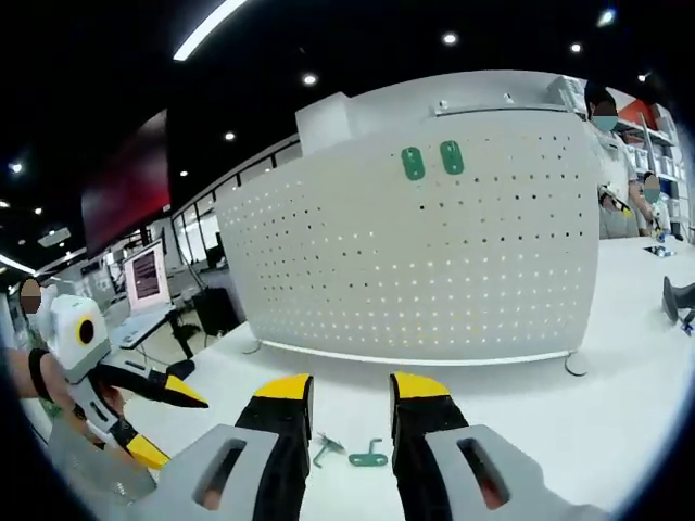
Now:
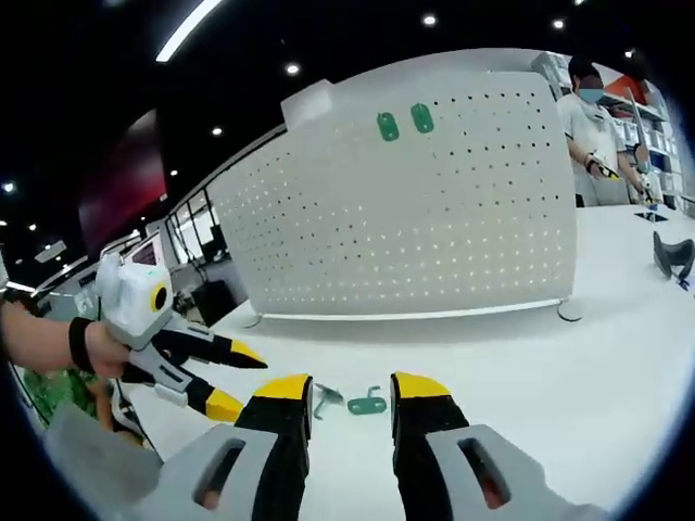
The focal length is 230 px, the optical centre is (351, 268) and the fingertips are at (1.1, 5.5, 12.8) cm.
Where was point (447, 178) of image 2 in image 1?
[471, 226]
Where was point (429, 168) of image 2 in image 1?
[453, 213]
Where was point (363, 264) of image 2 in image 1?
[369, 294]
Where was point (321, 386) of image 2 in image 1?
[322, 435]
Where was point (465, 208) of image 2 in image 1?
[486, 259]
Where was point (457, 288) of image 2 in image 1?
[467, 336]
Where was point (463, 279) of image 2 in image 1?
[474, 328]
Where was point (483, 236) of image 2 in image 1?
[501, 286]
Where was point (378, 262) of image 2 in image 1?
[386, 293]
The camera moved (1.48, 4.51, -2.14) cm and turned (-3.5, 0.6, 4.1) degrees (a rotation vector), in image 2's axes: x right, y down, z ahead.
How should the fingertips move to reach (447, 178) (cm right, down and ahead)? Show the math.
Match in image 1: (471, 226)
Lens distortion: too large to triangulate
Estimated depth ≈ 28.1 cm
Right of the camera ≈ 13.4 cm
Down from the camera ≈ -12.4 cm
Offset = (right, down, depth) − fingertips = (13.4, -12.4, 28.1) − (1.1, 5.5, 12.8) = (12.3, -17.9, 15.3) cm
If I closed now, would that point be between the fingertips? no
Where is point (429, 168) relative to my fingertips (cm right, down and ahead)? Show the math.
Match in image 1: (453, 213)
Lens distortion: too large to triangulate
Estimated depth ≈ 28.6 cm
Right of the camera ≈ 10.9 cm
Down from the camera ≈ -13.9 cm
Offset = (right, down, depth) − fingertips = (10.9, -13.9, 28.6) − (1.1, 5.5, 12.8) = (9.8, -19.4, 15.8) cm
If I closed now, would that point be between the fingertips? no
